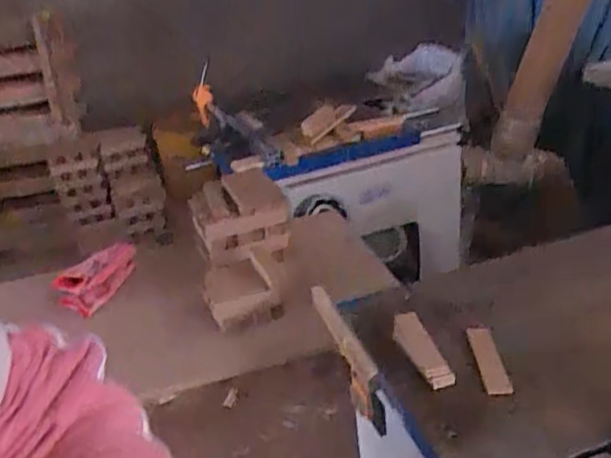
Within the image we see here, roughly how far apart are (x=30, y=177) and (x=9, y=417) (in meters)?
2.494

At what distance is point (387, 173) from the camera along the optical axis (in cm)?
155.1

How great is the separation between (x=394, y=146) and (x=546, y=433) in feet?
3.465

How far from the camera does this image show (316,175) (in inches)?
58.03

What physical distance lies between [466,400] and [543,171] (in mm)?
1659

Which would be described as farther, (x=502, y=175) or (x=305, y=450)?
(x=502, y=175)

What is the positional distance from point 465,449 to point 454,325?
10.01 inches

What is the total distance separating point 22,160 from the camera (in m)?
2.586

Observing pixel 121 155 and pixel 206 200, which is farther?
pixel 121 155

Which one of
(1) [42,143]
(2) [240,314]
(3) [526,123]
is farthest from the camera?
(1) [42,143]

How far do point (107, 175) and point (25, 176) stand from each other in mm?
655

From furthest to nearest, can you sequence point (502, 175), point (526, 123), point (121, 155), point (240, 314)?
point (121, 155) → point (502, 175) → point (526, 123) → point (240, 314)

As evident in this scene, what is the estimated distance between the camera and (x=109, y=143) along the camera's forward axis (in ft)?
7.118

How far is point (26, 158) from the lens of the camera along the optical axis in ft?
8.476

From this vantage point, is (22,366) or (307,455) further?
(307,455)

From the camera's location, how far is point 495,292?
879mm

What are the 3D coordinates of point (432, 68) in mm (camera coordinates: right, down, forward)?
(419, -528, 1990)

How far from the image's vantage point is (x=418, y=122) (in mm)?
1741

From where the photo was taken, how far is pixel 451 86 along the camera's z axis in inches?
72.29

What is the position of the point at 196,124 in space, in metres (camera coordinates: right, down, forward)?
(-0.511, -0.492, 2.834)

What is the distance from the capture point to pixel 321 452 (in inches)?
44.89

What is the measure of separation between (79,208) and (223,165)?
0.861 metres

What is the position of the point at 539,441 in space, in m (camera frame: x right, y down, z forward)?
(0.242, 0.219, 0.624)
